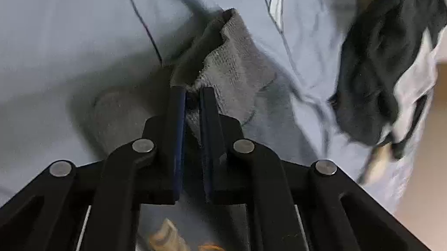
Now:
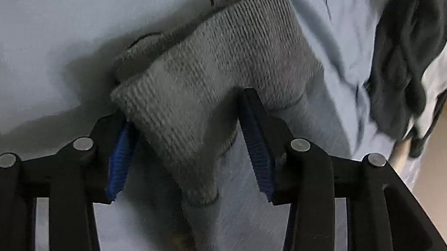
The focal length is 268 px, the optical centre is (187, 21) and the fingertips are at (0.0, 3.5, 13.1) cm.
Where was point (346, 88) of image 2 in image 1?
[306, 106]
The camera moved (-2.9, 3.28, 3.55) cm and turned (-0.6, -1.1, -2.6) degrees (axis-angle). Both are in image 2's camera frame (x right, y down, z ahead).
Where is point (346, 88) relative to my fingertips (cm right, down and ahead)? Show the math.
Same point in image 1: (306, 106)
Lens distortion: too large to triangulate
Depth ≈ 24.2 cm
Right of the camera ≈ 16.9 cm
Down from the camera ≈ 7.1 cm
From the fingertips = (right, down, depth) − fingertips = (16.9, 7.1, 24.2) − (0.0, 3.5, 13.1) = (16.9, 3.6, 11.1) cm
Between the fingers? no
